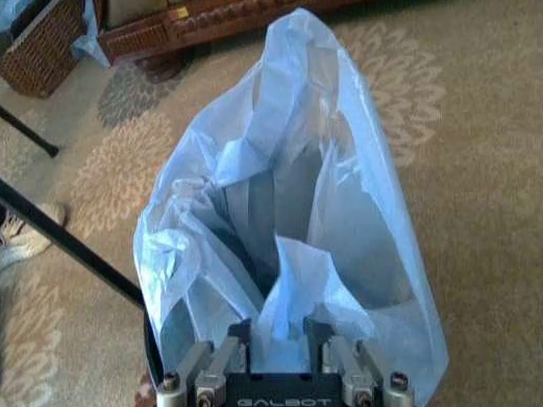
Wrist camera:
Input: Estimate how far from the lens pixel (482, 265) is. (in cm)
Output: 47.9cm
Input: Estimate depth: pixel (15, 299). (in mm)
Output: 766mm
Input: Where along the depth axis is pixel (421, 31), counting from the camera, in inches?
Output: 29.8in
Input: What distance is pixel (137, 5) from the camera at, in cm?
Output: 89.2cm
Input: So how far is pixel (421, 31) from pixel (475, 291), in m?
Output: 0.471m
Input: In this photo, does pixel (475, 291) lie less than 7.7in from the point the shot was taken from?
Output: No
